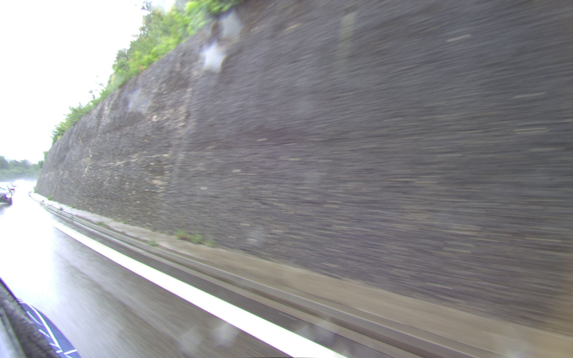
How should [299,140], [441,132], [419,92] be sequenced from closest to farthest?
1. [441,132]
2. [419,92]
3. [299,140]

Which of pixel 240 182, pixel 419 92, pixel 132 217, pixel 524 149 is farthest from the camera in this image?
pixel 132 217

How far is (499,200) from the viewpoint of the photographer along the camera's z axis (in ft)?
10.1

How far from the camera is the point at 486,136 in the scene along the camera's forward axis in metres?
3.26

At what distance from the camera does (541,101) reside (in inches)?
119

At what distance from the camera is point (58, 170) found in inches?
978

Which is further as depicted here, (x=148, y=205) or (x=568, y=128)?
(x=148, y=205)

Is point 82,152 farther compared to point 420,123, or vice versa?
point 82,152

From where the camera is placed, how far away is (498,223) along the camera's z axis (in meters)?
3.01

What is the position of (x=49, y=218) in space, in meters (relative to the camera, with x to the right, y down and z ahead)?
(-9.95, 1.67, 12.73)

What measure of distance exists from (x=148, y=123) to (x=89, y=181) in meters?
6.49

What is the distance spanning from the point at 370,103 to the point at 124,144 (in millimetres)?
10948

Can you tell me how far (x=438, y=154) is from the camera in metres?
3.58

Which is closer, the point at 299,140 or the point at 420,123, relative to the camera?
the point at 420,123

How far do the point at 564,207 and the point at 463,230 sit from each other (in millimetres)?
844

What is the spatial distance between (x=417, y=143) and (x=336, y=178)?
122cm

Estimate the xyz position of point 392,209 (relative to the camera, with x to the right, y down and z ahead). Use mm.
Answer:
(1402, 393, 3772)

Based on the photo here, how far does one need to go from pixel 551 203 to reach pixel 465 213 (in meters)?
0.72

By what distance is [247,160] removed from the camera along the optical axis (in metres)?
6.09

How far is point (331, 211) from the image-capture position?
4352 millimetres

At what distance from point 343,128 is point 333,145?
0.95ft

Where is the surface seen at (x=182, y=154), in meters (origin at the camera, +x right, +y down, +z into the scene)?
(-2.70, -0.63, 8.08)

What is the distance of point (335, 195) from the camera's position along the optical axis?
4451 millimetres
